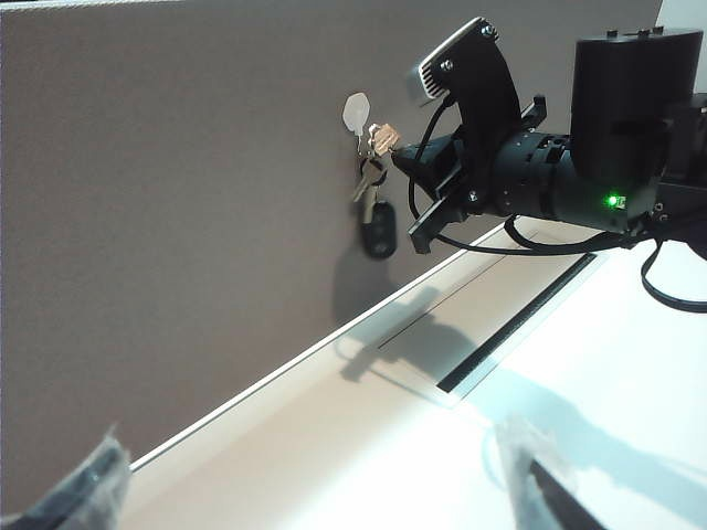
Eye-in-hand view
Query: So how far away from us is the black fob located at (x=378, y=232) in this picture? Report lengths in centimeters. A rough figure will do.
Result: 50
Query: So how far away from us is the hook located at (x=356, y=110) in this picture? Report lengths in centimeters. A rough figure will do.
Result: 42
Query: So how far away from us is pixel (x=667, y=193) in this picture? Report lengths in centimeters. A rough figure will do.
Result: 27
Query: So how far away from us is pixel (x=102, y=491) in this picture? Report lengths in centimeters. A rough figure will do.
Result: 9
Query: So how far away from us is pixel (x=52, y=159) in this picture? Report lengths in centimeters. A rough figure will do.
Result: 27
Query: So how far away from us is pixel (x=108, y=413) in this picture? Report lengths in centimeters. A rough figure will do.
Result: 36
